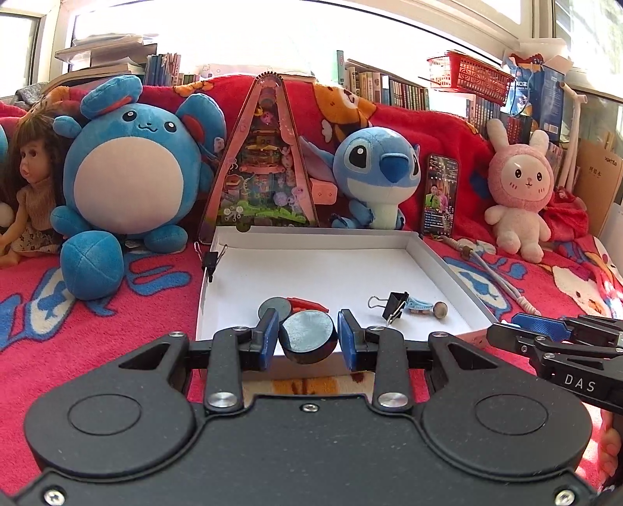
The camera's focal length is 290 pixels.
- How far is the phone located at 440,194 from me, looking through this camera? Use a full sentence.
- The distance between the lens and the phone located at 440,194 is 53.3 centimeters.
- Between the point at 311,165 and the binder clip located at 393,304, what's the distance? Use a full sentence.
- A straight line from the point at 311,165 to the binder clip located at 393,304 would be 26.3 centimeters long.
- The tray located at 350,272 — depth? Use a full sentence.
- Seen from the camera, the tray located at 350,272 lies at a depth of 37.3 centimeters.
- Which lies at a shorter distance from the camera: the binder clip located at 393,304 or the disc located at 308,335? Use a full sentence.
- Measured from the camera, the closer of the binder clip located at 393,304 and the disc located at 308,335 is the disc.
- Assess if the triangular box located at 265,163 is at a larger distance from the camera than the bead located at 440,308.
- Yes
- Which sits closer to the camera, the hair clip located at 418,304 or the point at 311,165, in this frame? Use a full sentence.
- Weighing the hair clip located at 418,304 against the point at 311,165 for camera distance, the nearer is the hair clip located at 418,304.
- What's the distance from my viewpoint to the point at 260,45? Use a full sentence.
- The camera sees the point at 260,45 at a depth of 53.7 centimeters.
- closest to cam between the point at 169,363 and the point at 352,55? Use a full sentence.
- The nearer to the camera, of the point at 169,363 and the point at 352,55, is the point at 169,363.
